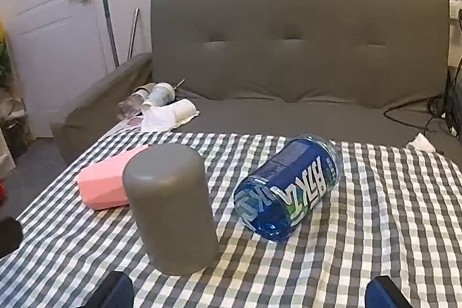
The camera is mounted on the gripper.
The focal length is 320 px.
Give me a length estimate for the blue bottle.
About 11.9 cm
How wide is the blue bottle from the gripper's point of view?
About 6.0 cm
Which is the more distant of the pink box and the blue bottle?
The pink box
